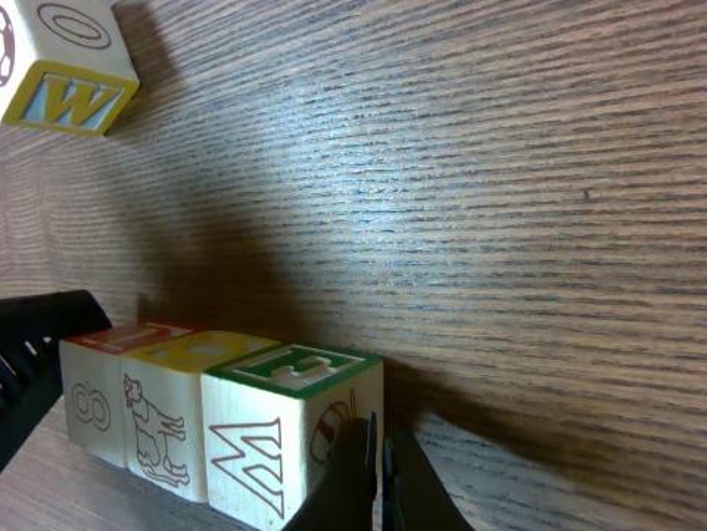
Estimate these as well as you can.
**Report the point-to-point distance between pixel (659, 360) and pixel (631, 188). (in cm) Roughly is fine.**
3

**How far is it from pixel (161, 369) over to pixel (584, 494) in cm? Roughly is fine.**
9

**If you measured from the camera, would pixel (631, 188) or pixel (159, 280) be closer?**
pixel (631, 188)

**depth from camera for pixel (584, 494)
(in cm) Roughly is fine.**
9

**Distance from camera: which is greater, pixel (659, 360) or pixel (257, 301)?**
pixel (257, 301)

